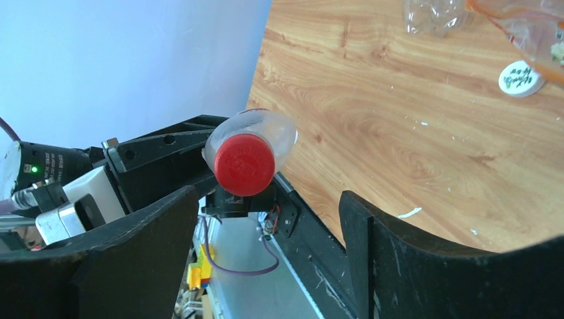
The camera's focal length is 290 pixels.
I need the white cap at (521, 81) at the red cap at (243, 165). Do I move it left or right in the picture? Return JSON. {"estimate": "left"}
Picture-wise, does getting the white cap at (521, 81) to the red cap at (243, 165) require moving it down or up? Return JSON. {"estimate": "down"}
To get the red cap at (243, 165) over to the white cap at (521, 81), would it have to move closer to the camera or farther from the camera? Return JSON. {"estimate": "farther"}
